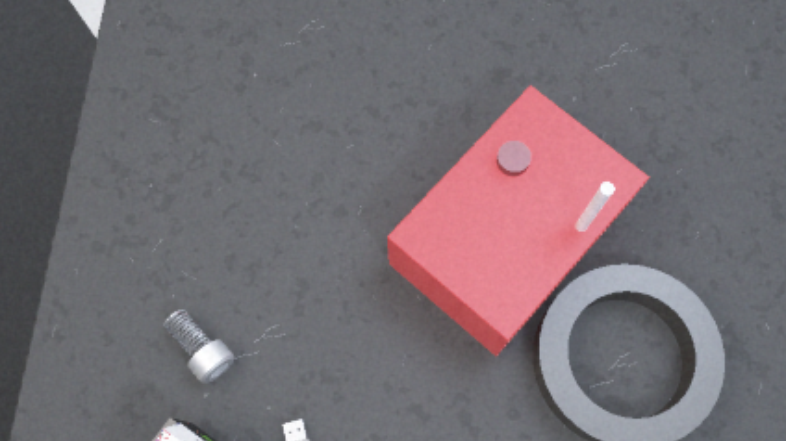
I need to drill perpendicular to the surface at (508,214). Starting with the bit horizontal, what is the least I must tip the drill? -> Approximately 90°.
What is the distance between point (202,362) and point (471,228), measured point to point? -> Approximately 176 millimetres.
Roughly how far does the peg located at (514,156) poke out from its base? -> Approximately 8 millimetres.
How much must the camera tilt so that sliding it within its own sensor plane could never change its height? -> Approximately 19°.
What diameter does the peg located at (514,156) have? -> Approximately 20 millimetres.
